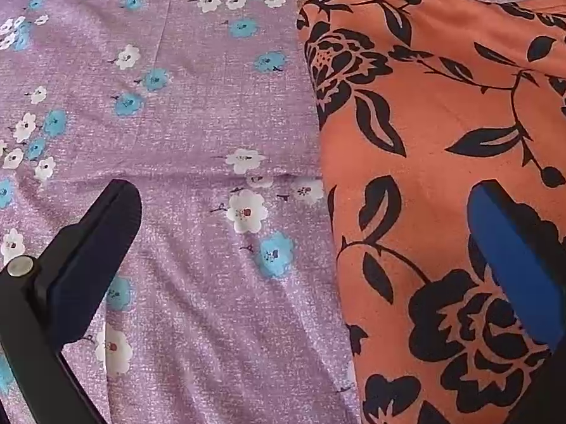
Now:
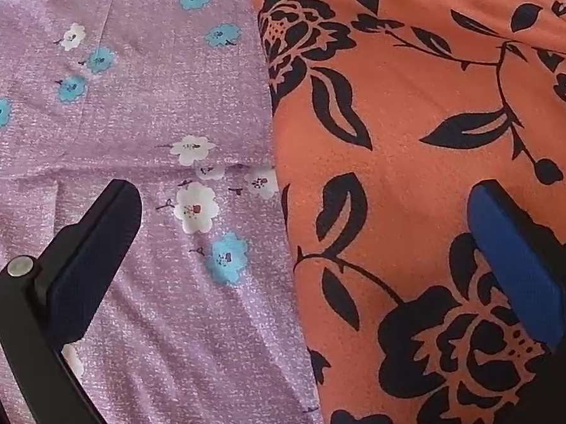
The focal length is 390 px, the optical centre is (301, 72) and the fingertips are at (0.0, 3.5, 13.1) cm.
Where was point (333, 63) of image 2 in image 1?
[373, 86]
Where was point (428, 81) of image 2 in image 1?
[453, 102]
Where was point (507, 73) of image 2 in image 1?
[520, 96]
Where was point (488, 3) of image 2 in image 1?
[507, 36]
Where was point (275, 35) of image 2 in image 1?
[322, 62]
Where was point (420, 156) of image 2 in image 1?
[446, 162]
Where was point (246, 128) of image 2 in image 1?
[293, 143]
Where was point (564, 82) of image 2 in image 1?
out of view
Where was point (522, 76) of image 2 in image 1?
[534, 99]
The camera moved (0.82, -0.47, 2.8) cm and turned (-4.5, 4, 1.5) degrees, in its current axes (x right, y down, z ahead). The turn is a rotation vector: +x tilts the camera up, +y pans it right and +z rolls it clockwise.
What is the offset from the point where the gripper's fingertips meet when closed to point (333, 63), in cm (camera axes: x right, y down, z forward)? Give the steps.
Match in image 1: (373, 86)
Lens distortion: too large to triangulate
Estimated depth ≈ 15.0 cm
Right of the camera = (x - centre x) × depth / focal length = (333 - 301) × 15.0 / 390 = 1.2 cm
Down from the camera = (y - centre y) × depth / focal length = (63 - 72) × 15.0 / 390 = -0.3 cm
Offset = (right, down, depth) - fingertips = (1.2, -0.3, 15.0) - (0.0, 3.5, 13.1) = (1.2, -3.8, 1.9) cm
Between the fingers? no
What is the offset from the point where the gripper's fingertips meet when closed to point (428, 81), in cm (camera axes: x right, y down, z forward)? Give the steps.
Match in image 1: (453, 102)
Lens distortion: too large to triangulate
Estimated depth ≈ 13.9 cm
Right of the camera ≈ 4.7 cm
Down from the camera ≈ 0.3 cm
Offset = (right, down, depth) - fingertips = (4.7, 0.3, 13.9) - (0.0, 3.5, 13.1) = (4.7, -3.2, 0.8) cm
Between the fingers? no
